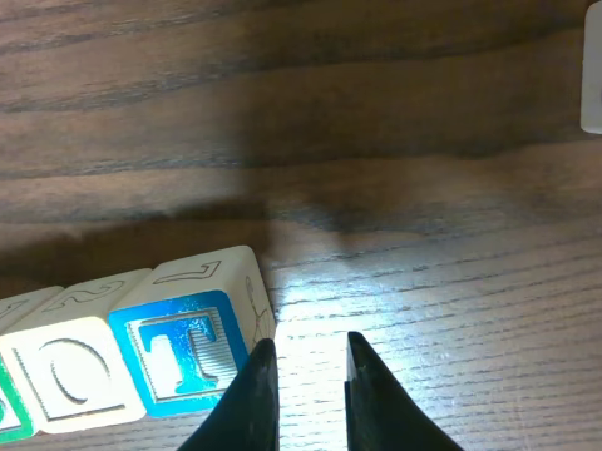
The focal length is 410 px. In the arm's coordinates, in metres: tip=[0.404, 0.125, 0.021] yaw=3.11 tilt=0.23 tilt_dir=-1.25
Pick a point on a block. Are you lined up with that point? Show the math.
Block: at (192, 320)
Spot straight below the gripper: (305, 318)
Gap right in the image: about -0.023 m
Gap up in the image: about 0.013 m
Image right, in the arm's axes = (cos(yaw), sin(yaw)) = (cos(3.11), sin(3.11)) = (-1.000, 0.032)
Image up, in the arm's axes = (-sin(yaw), cos(yaw)) = (-0.032, -1.000)
Move = gap right * image right + gap up * image up = -0.023 * (-1.000, 0.032) + 0.013 * (-0.032, -1.000) = (0.023, -0.014) m
Target = tip + move = (0.404, 0.125) + (0.023, -0.014) = (0.427, 0.111) m
Distance to move = sqrt(0.023^2 + (-0.014)^2) = 0.027 m
Lined up (within 0.02 m)? 0.027 >= 0.02, so no
